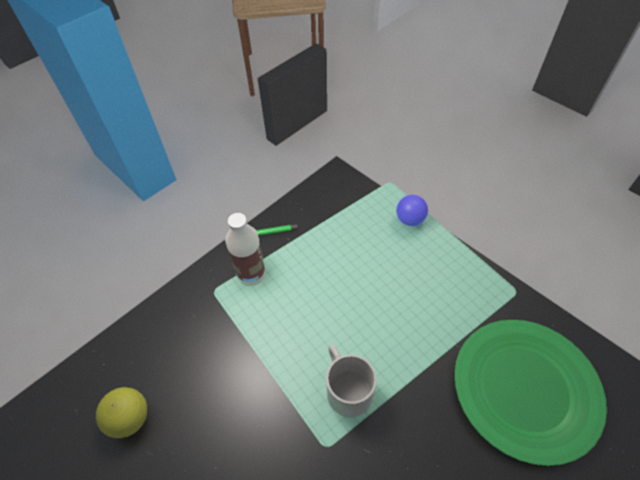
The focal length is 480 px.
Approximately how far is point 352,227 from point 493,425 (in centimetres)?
46.3

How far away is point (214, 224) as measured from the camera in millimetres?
2062

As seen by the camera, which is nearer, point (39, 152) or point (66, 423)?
point (66, 423)

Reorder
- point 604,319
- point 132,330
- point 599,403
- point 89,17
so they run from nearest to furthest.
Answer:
point 599,403 → point 132,330 → point 89,17 → point 604,319

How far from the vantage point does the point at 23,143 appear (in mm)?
2388

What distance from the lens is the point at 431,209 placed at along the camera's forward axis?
2.084 meters

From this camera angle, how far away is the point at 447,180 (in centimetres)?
218.0

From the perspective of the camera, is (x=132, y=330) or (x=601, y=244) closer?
(x=132, y=330)

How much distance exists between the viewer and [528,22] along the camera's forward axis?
114.87 inches

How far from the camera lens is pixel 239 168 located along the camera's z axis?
7.395 ft

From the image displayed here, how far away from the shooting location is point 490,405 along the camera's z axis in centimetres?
79.4

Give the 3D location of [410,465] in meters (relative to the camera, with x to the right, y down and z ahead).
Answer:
(0.142, 0.354, 0.748)

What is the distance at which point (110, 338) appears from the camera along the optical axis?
88.4cm

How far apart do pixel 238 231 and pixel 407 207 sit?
35.8cm

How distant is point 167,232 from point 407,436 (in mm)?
1540

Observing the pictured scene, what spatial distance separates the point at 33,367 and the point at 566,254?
2079 mm

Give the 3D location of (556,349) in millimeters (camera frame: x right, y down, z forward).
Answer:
(418, 193, 841)
